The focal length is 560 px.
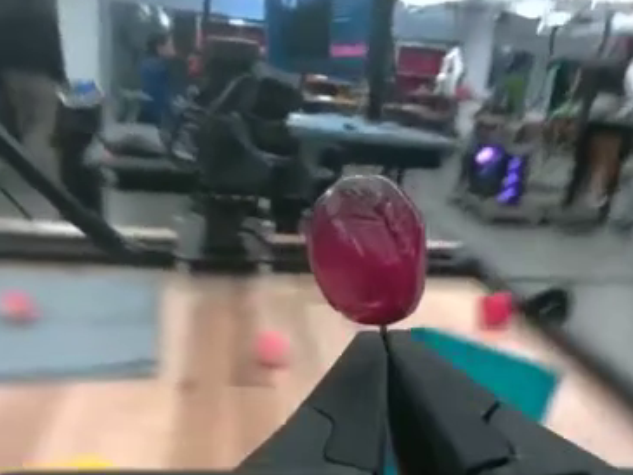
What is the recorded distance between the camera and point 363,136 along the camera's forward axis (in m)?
1.184

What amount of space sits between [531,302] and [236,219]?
38.8 cm

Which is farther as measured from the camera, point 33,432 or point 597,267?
point 597,267

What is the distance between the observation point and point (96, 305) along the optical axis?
60.0 centimetres

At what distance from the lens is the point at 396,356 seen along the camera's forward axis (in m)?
0.091

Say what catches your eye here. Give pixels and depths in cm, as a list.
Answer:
- dark red fruit (368, 252): 10.1 cm

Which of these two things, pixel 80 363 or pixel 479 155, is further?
pixel 479 155

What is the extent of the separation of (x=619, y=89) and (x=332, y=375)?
5285 millimetres

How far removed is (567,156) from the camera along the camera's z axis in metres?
4.798

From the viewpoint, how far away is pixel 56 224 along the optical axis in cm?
80.0

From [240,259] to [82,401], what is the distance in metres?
0.331

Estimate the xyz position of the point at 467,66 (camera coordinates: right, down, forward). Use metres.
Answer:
(1.279, -1.442, 4.756)

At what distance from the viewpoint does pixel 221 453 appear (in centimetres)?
40.0

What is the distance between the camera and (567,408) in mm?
501

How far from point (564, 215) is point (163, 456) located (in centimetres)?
497.9

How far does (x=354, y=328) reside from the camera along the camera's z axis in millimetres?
620

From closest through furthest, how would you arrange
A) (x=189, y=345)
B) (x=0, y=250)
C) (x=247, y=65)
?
(x=189, y=345)
(x=247, y=65)
(x=0, y=250)

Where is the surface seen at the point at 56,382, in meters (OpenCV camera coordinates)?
(-0.215, 0.120, 0.463)
